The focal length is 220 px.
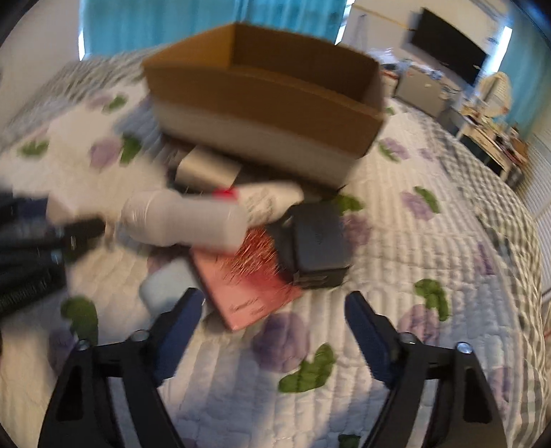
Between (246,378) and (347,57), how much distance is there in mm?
349

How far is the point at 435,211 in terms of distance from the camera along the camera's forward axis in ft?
0.659

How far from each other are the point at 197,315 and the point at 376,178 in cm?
22.4

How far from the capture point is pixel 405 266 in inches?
6.49

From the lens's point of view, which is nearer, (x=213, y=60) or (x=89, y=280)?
(x=89, y=280)

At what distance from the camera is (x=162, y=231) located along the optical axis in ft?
0.426

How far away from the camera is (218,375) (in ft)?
0.379

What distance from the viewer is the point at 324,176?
0.183 meters

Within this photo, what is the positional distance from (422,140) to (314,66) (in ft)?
0.764

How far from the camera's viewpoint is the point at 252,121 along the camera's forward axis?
154mm

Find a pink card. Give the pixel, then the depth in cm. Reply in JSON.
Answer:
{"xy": [246, 286], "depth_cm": 14.1}

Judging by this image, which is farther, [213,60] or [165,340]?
[213,60]

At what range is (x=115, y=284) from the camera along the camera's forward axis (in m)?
0.127

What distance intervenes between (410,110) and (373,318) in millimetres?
479

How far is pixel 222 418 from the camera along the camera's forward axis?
95 millimetres

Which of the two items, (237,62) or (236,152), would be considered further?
(237,62)

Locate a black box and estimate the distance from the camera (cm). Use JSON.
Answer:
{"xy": [316, 250], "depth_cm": 15.4}

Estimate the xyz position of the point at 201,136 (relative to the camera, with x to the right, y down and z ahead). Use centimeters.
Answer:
(-6.6, -8.0, 18.1)

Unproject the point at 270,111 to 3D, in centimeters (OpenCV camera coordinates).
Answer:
(-0.4, -8.0, 14.2)
